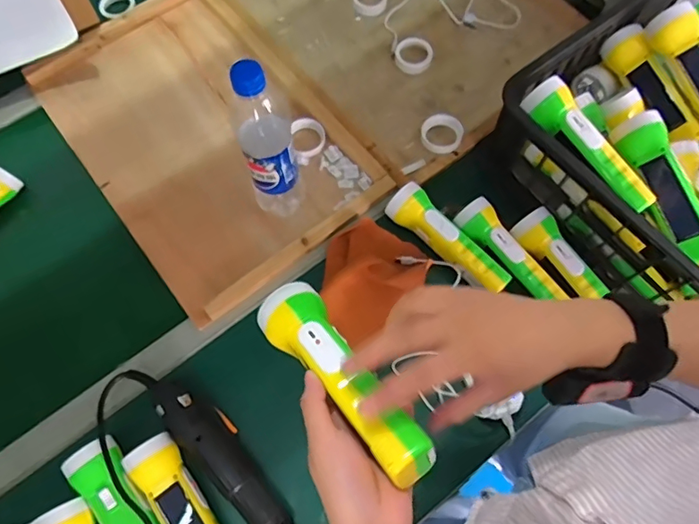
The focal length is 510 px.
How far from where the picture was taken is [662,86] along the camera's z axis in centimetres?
61.5

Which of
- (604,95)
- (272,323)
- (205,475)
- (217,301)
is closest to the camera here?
(272,323)

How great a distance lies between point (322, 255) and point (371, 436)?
0.342 metres

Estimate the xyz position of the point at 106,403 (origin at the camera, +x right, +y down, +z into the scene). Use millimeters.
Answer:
(-272, 159, 569)

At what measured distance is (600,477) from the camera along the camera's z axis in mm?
305

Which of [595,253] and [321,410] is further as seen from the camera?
[595,253]

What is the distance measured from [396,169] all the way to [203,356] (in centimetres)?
33.7

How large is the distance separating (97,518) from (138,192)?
1.269 ft

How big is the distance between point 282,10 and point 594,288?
1.974 ft

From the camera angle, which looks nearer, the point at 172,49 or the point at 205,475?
the point at 205,475

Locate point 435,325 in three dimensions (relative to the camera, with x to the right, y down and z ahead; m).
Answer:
(0.053, 0.039, 0.311)

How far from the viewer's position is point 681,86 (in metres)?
0.594

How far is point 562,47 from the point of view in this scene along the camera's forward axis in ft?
1.882

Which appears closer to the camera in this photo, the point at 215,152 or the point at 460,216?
the point at 460,216

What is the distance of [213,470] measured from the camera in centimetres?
52.2

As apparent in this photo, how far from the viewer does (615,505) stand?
0.926 ft

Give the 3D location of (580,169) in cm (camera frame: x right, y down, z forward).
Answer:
(24.4, -9.8, 53.7)

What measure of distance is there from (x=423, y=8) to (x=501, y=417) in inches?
23.11

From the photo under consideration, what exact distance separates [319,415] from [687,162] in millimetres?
514

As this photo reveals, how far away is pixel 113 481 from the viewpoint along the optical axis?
1.668 ft

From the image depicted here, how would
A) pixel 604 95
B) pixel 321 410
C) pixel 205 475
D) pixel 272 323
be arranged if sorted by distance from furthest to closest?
1. pixel 604 95
2. pixel 205 475
3. pixel 272 323
4. pixel 321 410

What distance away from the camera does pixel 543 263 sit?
606mm

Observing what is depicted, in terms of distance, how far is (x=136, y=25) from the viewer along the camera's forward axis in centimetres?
76.7
